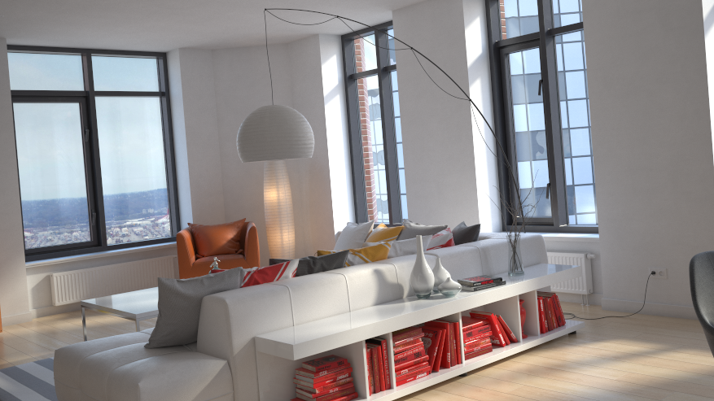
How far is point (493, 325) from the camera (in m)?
4.816
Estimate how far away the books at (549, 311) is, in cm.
532.8
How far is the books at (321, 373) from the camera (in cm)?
401.5
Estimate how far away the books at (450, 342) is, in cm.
458.3
